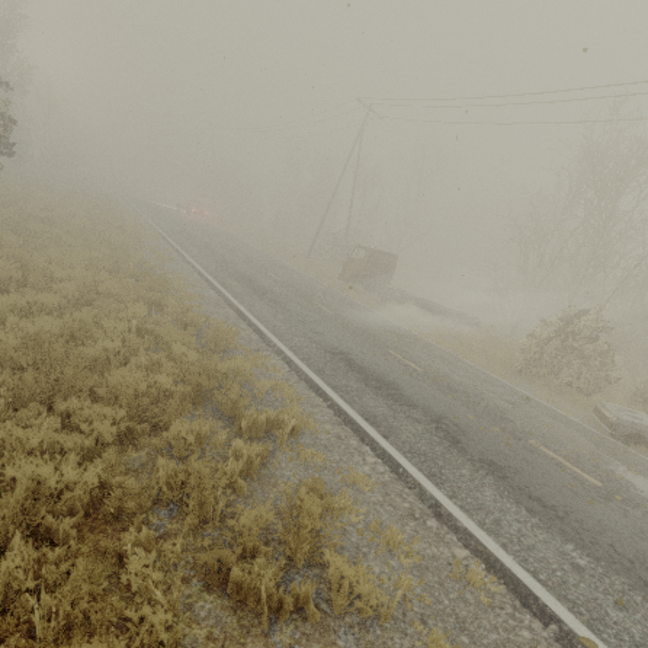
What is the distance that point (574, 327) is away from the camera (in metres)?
15.3

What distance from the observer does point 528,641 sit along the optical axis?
465cm

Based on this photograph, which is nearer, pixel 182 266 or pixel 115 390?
pixel 115 390

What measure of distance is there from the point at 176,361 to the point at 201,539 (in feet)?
13.5

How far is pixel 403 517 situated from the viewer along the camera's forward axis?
6114 millimetres

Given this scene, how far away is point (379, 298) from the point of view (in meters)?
24.0

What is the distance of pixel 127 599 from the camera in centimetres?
402

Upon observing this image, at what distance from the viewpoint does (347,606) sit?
443 centimetres

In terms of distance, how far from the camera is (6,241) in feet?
41.5

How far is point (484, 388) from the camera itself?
41.1ft

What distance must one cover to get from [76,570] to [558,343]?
1564 centimetres

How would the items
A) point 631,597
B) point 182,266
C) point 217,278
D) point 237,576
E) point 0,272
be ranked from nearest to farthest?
point 237,576 < point 631,597 < point 0,272 < point 217,278 < point 182,266

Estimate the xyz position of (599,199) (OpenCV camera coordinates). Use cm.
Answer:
(1100, -497, 1897)

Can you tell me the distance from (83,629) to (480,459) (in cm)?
631

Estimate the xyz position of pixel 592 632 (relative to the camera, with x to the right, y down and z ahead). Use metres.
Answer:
(2.73, 3.15, 4.81)

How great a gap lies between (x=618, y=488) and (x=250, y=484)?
21.9 ft

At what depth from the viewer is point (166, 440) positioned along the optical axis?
613 cm

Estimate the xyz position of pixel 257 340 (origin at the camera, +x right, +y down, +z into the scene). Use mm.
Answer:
(-1703, 430, 11837)

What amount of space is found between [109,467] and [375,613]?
3523mm

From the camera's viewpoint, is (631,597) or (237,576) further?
(631,597)

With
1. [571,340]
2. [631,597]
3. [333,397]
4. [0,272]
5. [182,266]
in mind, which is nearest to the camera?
[631,597]

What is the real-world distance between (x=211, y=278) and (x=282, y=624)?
47.8 ft

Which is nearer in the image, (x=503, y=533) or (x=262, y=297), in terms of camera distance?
(x=503, y=533)
